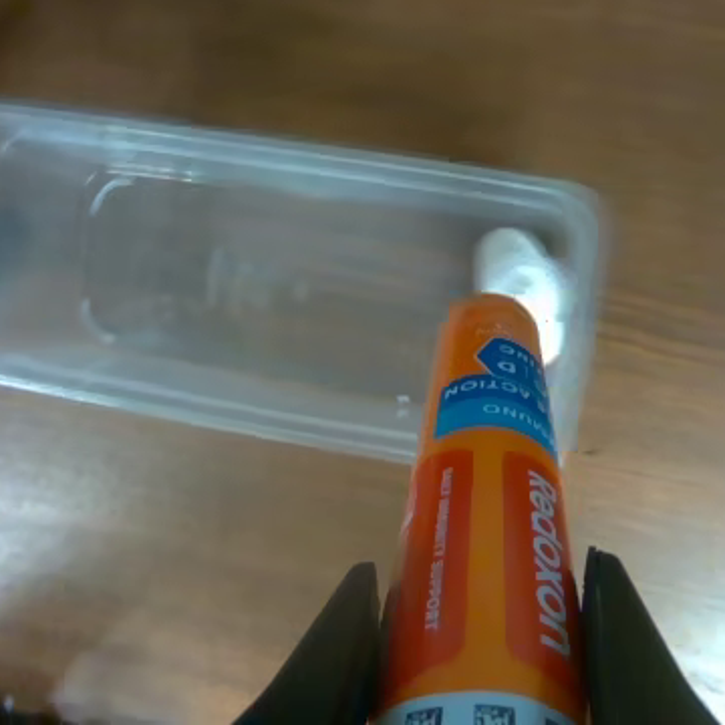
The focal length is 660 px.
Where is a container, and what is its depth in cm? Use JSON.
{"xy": [210, 278], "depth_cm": 40.1}
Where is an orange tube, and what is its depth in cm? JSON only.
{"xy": [482, 657], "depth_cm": 6.8}
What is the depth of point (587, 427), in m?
0.383
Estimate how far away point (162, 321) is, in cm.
40.7
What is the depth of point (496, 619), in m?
0.073
